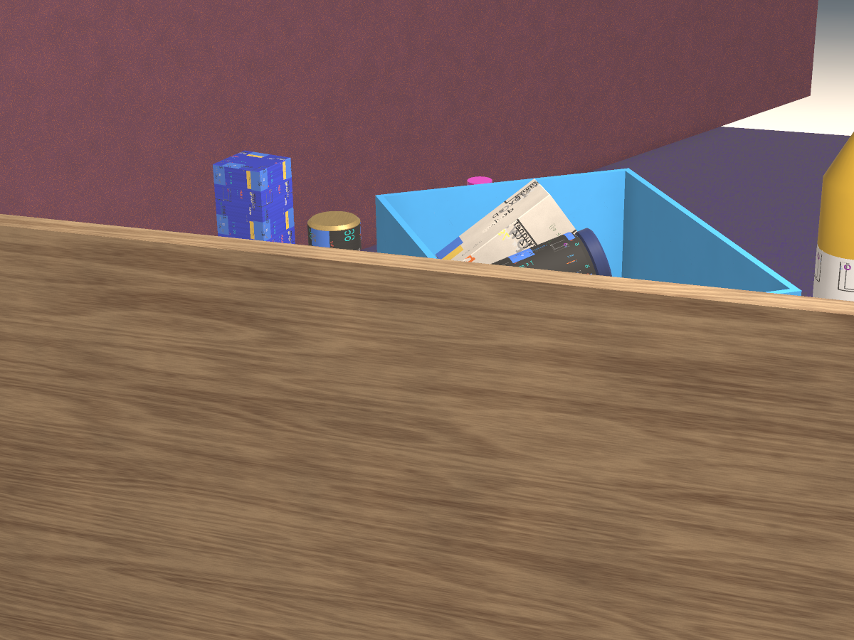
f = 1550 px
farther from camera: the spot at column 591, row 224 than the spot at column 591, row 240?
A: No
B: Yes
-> B
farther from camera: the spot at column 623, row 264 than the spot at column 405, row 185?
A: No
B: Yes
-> A
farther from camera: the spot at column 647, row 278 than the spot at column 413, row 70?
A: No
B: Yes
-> A
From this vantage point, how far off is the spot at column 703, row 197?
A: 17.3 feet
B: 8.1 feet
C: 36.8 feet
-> A
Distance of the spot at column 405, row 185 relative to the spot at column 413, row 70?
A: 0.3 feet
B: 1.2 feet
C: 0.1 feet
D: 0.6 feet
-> B
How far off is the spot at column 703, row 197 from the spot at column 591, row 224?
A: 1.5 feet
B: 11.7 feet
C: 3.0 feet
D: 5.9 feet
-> B
